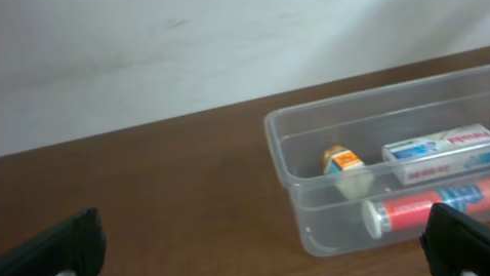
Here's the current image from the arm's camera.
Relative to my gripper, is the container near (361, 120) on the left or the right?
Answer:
Right
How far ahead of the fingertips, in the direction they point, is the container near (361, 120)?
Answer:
Approximately 10.5 inches
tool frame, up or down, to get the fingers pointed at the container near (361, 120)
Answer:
Down
